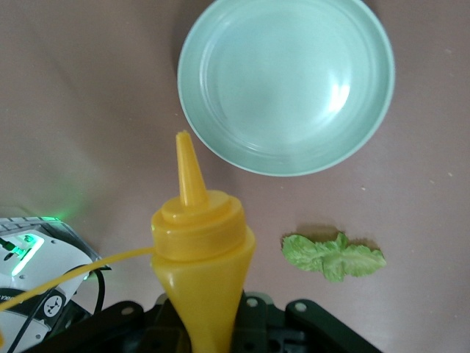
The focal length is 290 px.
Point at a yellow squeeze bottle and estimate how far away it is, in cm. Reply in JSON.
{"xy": [203, 238], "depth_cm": 10.1}
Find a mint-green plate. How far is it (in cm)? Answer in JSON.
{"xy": [286, 81], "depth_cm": 28.1}
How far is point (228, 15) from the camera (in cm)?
24.2
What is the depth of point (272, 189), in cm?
39.7
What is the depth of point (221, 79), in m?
0.290
